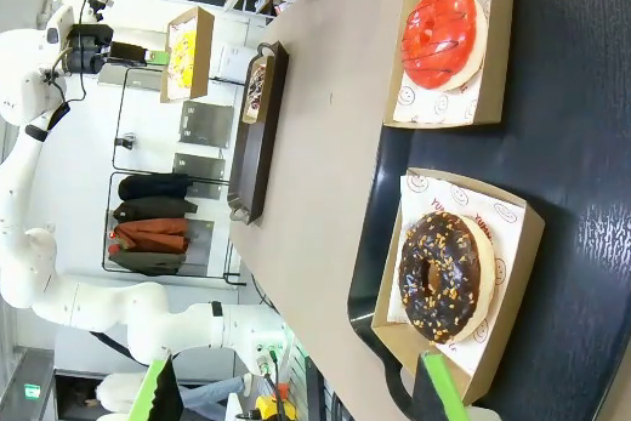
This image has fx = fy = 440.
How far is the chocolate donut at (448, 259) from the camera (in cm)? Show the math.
Real size ~ 9.1 cm
Opposite edges: (440, 343), (452, 213)
Size in pixels = sqrt((452 - 440)**2 + (343 - 213)**2) = 131 px
Distance from the camera = focal length * real size / size in pixels = 440 * 9.1 / 131 = 30.6 cm
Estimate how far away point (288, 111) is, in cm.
79.7
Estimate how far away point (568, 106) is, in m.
0.229
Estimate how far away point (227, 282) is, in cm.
457.2
